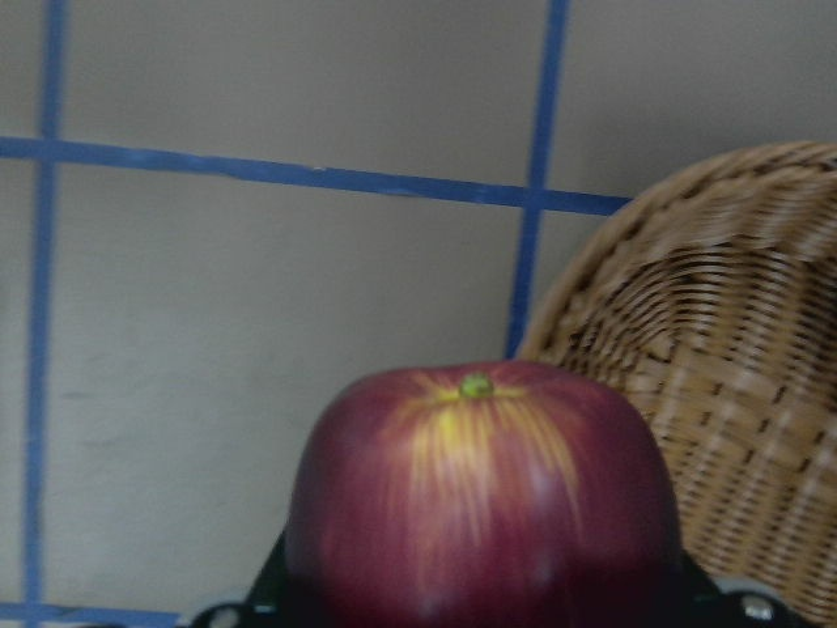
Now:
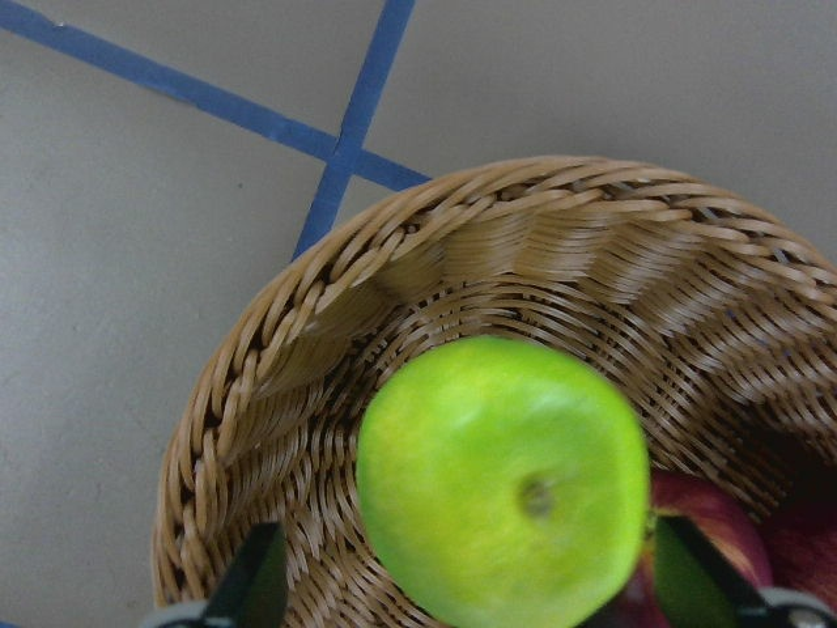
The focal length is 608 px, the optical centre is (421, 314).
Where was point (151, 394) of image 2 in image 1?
hidden
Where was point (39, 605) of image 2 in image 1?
hidden
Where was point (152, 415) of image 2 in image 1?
hidden
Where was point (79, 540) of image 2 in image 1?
hidden
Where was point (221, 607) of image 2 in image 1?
on the gripper
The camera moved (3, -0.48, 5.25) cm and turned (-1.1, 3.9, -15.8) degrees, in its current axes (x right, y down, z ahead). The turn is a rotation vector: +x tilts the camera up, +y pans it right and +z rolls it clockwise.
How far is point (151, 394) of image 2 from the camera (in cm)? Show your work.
Same point in image 1: hidden, so can't triangulate
Depth by eye ≈ 24.0 cm
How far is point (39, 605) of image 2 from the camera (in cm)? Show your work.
Same point in image 1: hidden, so can't triangulate
Depth by eye ≈ 25.3 cm
